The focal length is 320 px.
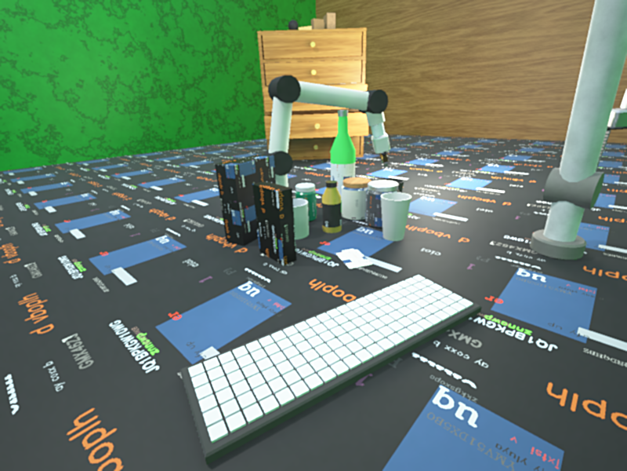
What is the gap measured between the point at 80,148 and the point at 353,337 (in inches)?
103.46

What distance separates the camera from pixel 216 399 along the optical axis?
14.16 inches

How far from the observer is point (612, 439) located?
0.316m

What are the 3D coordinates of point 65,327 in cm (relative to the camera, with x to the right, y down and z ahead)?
(-40.0, 14.9, 51.2)

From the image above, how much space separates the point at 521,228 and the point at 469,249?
0.736ft

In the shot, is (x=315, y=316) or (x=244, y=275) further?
(x=244, y=275)

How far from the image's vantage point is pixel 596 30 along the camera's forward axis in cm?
51.4

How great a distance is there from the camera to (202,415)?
34.1 cm

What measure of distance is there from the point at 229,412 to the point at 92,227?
0.874 meters

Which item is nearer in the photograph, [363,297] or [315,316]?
[315,316]

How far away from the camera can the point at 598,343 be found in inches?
17.28

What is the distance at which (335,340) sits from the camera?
1.438 feet

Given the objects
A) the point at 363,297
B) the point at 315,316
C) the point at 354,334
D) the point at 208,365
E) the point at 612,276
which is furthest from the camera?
the point at 612,276

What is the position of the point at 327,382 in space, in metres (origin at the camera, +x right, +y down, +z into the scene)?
(0.016, 0.174, 0.376)

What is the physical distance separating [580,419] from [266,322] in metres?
0.401

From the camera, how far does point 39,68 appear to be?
6.642ft

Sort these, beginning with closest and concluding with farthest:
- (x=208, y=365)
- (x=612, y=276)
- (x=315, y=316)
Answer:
(x=208, y=365), (x=315, y=316), (x=612, y=276)

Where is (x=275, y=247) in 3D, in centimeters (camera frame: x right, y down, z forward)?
(-8.2, 2.6, 68.9)

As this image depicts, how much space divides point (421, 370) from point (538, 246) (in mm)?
474

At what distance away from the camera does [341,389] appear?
0.380m

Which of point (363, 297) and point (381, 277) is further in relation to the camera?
point (381, 277)

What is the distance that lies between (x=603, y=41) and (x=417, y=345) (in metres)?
0.569

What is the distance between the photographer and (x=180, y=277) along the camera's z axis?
65.2cm
